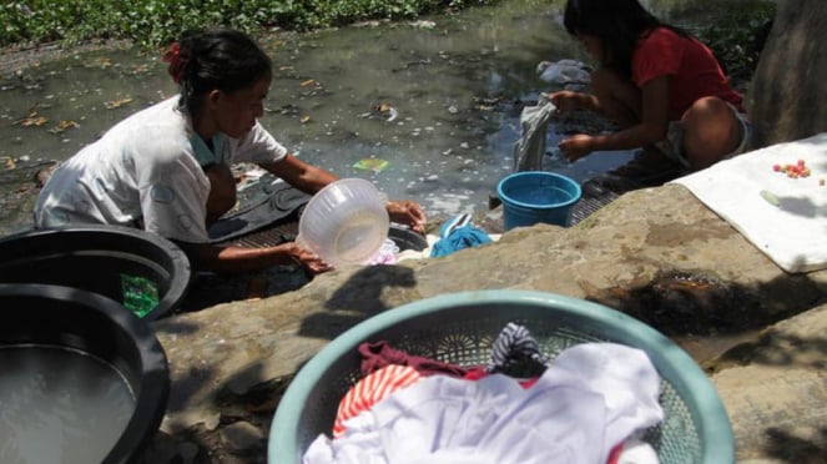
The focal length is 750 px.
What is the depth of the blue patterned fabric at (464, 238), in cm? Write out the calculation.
Edge pixels: (429, 255), (490, 236)
True span ≈ 29.9 cm
Span in the image = √((490 - 429)² + (255 - 236)²) = 64 px
Depth = focal length · true span / span in the image = 750 · 29.9 / 64 = 350.4 cm
